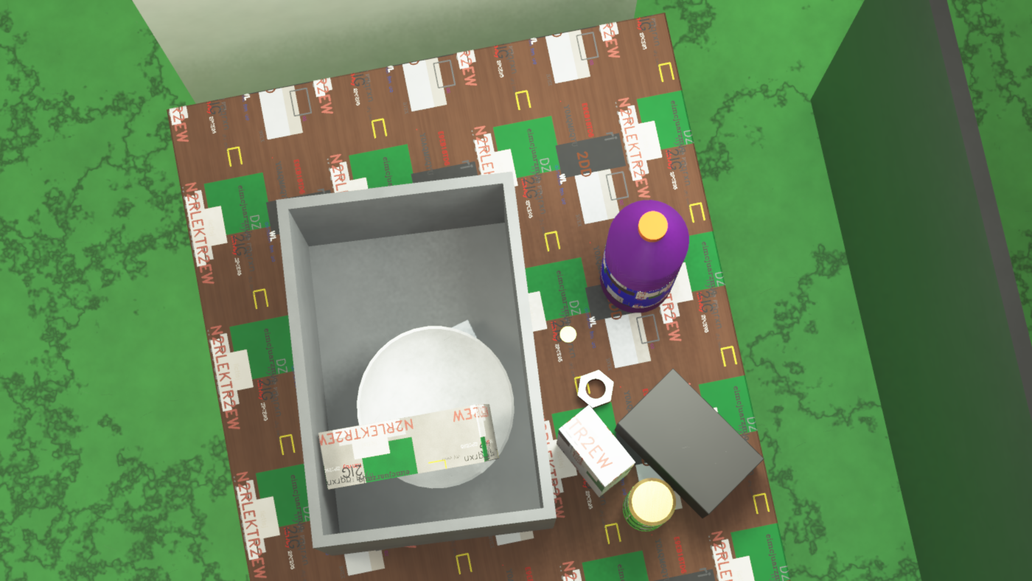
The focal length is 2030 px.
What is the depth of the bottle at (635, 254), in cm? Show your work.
Real size ~ 8.3 cm
Endpoints: (606, 244), (680, 269)
Size in pixels = sqrt((680 - 606)**2 + (269 - 244)**2) = 78 px
Distance from the camera = focal length * real size / size in pixels = 2030 * 8.3 / 78 = 216.0 cm
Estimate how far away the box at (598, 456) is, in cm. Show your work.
Real size ~ 8.3 cm
Endpoints: (570, 421), (618, 481)
Size in pixels = sqrt((618 - 570)**2 + (481 - 421)**2) = 77 px
Distance from the camera = focal length * real size / size in pixels = 2030 * 8.3 / 77 = 218.8 cm
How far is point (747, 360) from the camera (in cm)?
307.1
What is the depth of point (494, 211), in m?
2.364
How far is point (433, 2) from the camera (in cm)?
266.0
